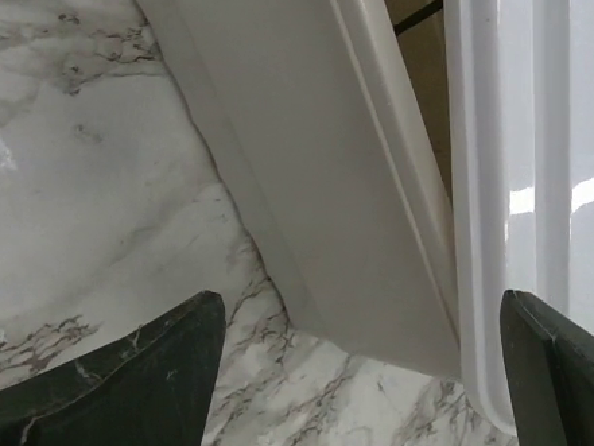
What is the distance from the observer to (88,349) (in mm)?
265

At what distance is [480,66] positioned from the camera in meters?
0.16

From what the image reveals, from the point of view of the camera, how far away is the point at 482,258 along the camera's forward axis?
0.18m

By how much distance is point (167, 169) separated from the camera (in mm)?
292

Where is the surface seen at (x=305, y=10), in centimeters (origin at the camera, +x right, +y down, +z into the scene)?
(0.3, -6.9, 19.3)

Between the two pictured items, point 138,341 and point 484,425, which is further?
point 484,425

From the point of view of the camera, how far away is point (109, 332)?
0.892 ft

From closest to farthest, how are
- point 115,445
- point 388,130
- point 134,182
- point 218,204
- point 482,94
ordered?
point 115,445 → point 482,94 → point 388,130 → point 134,182 → point 218,204

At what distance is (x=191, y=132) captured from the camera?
0.30 metres

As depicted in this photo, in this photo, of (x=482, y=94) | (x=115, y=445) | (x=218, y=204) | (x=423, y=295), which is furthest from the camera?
(x=218, y=204)

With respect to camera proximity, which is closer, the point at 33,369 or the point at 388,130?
the point at 388,130

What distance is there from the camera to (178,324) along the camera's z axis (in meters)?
0.12

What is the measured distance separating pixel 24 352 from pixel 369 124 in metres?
0.17

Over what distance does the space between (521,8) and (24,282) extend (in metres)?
0.21

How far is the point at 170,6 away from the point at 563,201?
7.01 inches

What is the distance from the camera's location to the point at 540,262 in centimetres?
18.6

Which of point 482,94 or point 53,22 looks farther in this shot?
point 53,22

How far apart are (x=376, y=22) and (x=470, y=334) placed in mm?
108

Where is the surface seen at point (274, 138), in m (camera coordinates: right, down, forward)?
(-0.008, -0.035, 0.245)

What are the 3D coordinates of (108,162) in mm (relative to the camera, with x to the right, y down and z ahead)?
(-81, -27, 273)

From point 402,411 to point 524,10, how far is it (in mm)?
318

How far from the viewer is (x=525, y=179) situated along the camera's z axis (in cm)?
17.5

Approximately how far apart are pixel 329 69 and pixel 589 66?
0.277ft
